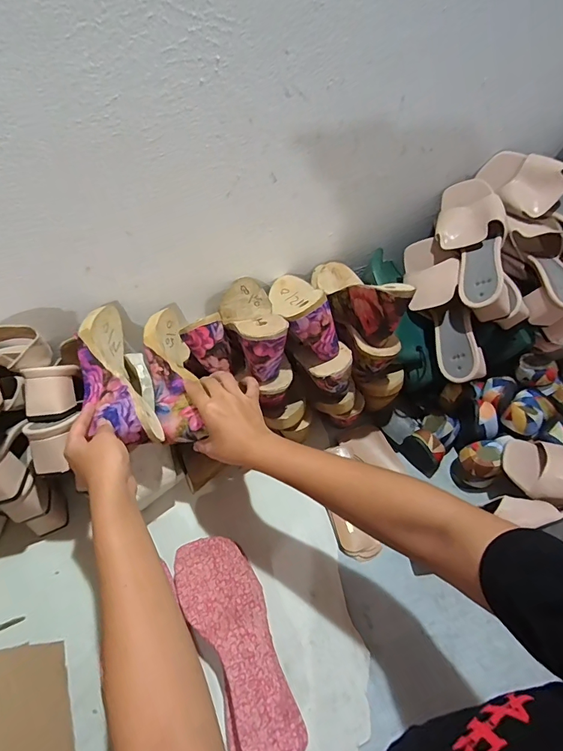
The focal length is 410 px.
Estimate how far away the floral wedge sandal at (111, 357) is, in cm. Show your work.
Edges: (94, 309), (157, 442)
True size ≈ 19.3 cm
Size in pixels = √((157 − 94)² + (442 − 309)²) = 147 px
Depth = focal length × true size / size in pixels = 410 × 19.3 / 147 = 53.8 cm
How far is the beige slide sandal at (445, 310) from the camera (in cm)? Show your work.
Edges: (423, 240), (459, 383)
True size ≈ 22.7 cm
Size in pixels = √((459 − 423)² + (383 − 240)²) = 147 px
Depth = focal length × true size / size in pixels = 410 × 22.7 / 147 = 63.3 cm
